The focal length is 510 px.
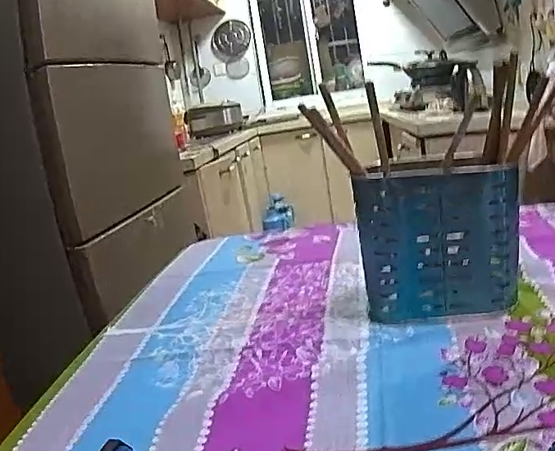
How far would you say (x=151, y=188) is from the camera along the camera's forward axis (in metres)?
1.242

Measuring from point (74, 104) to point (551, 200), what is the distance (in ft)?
5.457

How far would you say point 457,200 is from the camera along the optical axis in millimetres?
420

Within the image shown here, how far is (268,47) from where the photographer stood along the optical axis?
367.4cm

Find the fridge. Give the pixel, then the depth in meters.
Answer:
(47, 88), 0.865 meters

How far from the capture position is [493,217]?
1.370ft

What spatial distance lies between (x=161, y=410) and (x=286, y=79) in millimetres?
3562

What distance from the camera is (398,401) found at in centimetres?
34.9

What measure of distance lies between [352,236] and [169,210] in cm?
69.2

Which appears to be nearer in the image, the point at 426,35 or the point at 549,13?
the point at 549,13

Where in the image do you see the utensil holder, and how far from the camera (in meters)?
[438, 246], 0.434 meters

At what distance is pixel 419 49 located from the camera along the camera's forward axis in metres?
3.380

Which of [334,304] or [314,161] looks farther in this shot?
[314,161]

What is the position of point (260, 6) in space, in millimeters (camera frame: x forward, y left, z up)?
(3593, 166, 1664)

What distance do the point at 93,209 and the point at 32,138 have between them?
0.634 feet

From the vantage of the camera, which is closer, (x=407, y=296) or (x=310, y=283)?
(x=407, y=296)

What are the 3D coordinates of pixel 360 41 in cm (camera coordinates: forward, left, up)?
(359.6, -58.5, 139.8)

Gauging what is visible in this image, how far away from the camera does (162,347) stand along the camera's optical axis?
50.8 cm

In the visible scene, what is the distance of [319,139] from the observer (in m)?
3.265
